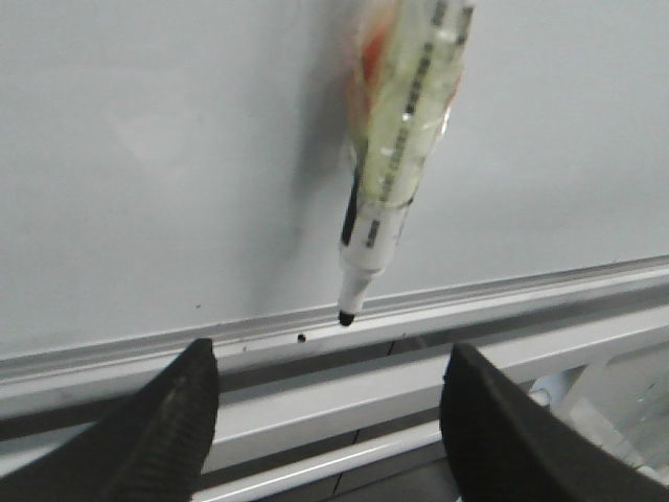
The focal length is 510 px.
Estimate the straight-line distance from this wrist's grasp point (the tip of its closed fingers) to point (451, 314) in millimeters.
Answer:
95

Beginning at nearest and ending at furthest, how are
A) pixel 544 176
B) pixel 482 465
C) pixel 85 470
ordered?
1. pixel 85 470
2. pixel 482 465
3. pixel 544 176

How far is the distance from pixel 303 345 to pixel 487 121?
0.092m

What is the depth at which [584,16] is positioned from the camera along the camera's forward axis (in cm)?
14.3

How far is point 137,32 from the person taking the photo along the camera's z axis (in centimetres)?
9.8

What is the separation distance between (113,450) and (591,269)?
0.223m

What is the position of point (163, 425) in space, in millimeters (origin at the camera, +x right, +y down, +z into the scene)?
(-26, 29, 78)

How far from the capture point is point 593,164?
188mm

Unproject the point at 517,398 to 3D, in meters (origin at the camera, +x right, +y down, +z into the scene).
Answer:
(0.031, 0.029, 0.089)

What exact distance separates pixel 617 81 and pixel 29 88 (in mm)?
163

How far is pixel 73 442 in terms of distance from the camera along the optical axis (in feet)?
0.237

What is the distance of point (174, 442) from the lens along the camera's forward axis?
0.269ft

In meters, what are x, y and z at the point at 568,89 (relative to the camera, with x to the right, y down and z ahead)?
(0.071, -0.043, 0.158)

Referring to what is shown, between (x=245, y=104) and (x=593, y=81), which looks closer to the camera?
(x=245, y=104)

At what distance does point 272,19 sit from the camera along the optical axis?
108 millimetres

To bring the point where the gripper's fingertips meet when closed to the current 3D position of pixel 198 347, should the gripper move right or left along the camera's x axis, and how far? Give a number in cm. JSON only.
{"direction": "left", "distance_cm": 2.7}

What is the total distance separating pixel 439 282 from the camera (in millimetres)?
192

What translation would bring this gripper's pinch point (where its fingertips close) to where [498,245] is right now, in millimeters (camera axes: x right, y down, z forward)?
(61, -27, 77)

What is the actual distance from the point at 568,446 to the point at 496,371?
2.4cm

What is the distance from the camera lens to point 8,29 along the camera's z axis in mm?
90

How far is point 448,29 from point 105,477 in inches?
3.54

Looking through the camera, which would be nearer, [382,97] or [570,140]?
[382,97]

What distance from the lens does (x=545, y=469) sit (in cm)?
7.0

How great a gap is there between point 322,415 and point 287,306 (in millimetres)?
62

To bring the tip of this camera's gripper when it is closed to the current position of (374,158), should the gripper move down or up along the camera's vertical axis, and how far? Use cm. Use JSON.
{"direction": "up", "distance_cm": 4.9}

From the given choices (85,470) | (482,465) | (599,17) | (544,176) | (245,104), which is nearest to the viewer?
(85,470)

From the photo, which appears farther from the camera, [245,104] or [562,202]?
[562,202]
